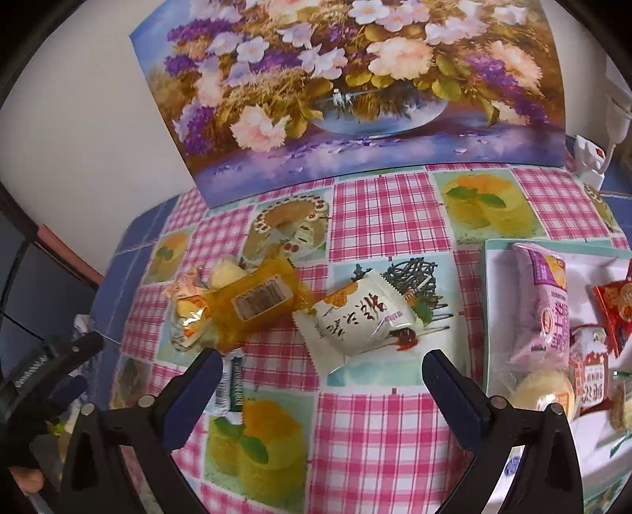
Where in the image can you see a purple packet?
(543, 305)

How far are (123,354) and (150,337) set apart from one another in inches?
3.66

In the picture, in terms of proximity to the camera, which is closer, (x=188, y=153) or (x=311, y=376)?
(x=311, y=376)

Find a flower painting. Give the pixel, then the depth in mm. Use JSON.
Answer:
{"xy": [356, 87], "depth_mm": 213}

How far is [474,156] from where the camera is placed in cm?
23.5

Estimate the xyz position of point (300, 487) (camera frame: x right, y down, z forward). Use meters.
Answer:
(-0.016, 0.171, 0.143)

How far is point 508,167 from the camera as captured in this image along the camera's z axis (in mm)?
223

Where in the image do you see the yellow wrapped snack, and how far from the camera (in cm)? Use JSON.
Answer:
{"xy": [257, 303], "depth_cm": 20.1}

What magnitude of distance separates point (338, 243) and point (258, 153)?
0.589 feet

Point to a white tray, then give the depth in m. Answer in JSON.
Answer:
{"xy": [494, 316], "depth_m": 0.156}

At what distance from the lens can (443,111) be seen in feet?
0.682

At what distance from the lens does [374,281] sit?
0.651 ft

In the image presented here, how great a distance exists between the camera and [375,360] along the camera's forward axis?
0.182 m

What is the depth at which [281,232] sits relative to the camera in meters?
0.289

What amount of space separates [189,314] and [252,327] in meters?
0.079

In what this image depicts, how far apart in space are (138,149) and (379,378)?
0.646 meters

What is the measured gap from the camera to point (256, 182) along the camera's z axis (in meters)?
0.334

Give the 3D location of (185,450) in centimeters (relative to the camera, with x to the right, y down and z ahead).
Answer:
(-14.9, 19.0, 18.6)

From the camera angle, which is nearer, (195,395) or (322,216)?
(195,395)

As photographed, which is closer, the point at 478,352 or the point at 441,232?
the point at 478,352

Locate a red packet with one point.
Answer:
(616, 308)

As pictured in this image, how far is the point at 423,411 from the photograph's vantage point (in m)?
0.149
